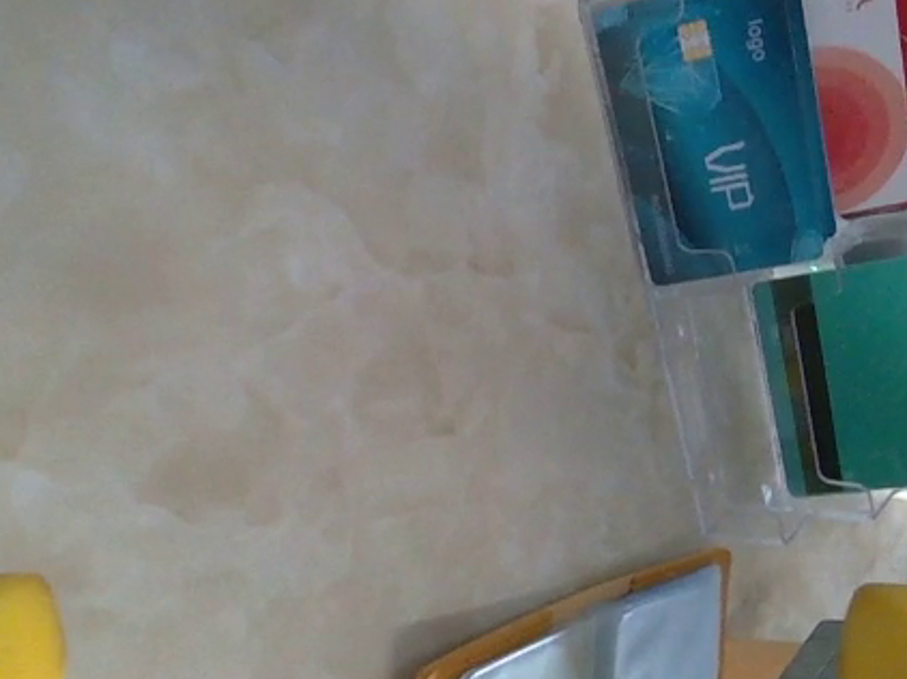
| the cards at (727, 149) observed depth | 25.9 cm |
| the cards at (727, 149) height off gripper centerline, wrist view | 0.4 cm up |
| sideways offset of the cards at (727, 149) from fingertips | 8.5 cm right |
